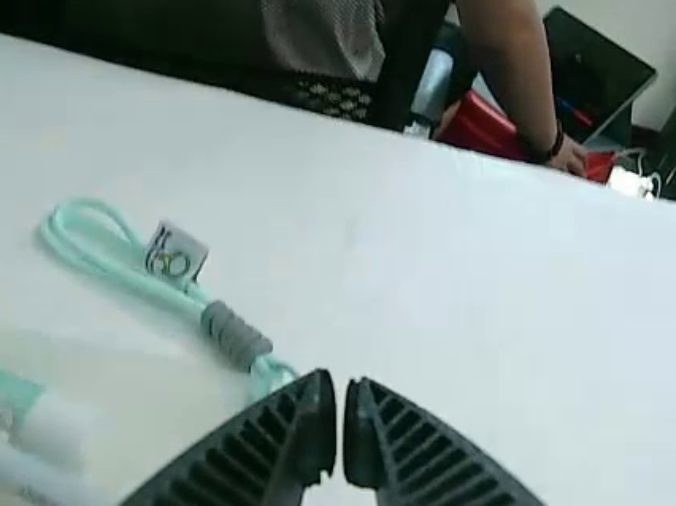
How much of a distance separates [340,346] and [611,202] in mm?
300

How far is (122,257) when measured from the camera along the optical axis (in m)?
0.376

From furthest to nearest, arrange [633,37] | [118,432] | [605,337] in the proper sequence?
[633,37]
[605,337]
[118,432]

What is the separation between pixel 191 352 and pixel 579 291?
247 mm

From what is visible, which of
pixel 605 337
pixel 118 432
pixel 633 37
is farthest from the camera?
pixel 633 37

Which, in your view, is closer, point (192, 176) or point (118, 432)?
point (118, 432)

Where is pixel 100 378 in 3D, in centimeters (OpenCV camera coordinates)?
(-10.0, 5.3, 30.9)

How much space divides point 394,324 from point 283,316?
0.194 feet

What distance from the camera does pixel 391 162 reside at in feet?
1.707

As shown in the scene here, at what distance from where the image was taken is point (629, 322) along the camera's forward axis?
42.6 cm

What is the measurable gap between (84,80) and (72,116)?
53 millimetres

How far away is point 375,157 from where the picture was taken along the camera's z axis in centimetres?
52.2

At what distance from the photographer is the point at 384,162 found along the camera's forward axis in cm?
51.8

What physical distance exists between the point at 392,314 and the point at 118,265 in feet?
0.465

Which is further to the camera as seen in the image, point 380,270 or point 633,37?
point 633,37

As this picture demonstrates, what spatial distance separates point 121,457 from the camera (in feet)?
0.913

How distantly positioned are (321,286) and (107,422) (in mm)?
139

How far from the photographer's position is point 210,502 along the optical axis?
0.098 meters

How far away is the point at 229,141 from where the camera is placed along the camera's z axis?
494 mm

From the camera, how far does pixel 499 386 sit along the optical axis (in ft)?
1.165

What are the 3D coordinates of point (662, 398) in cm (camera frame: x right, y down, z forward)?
(17.7, 7.9, 37.6)

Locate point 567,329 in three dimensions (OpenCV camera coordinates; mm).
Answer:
(134, 44, 407)

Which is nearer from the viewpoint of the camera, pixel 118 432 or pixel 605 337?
pixel 118 432
